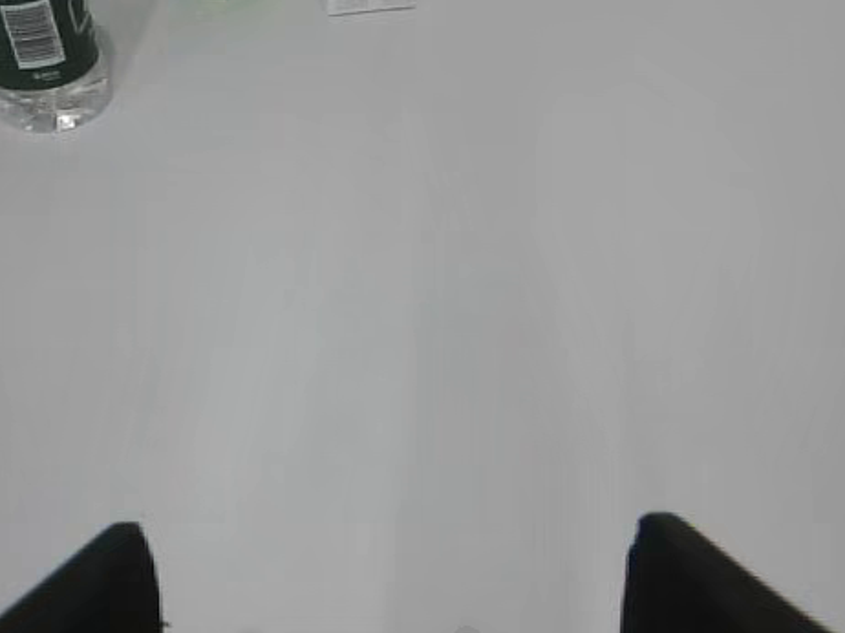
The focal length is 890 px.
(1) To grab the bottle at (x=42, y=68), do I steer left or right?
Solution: Left
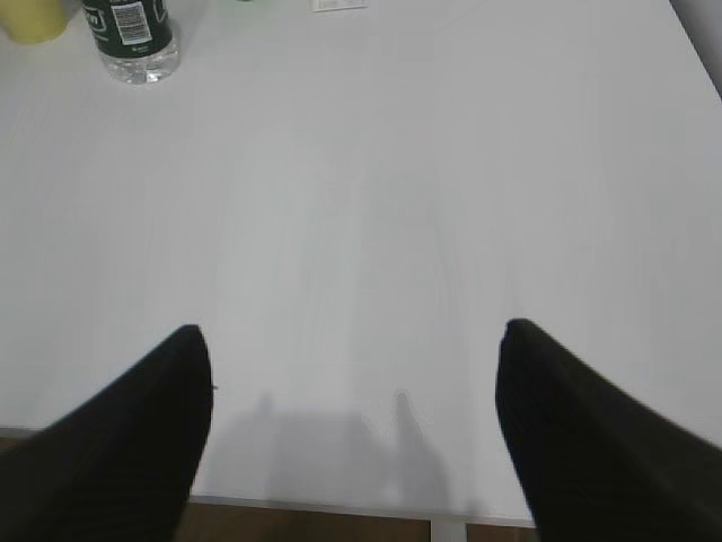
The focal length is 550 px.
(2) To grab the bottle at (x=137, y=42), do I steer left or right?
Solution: Left
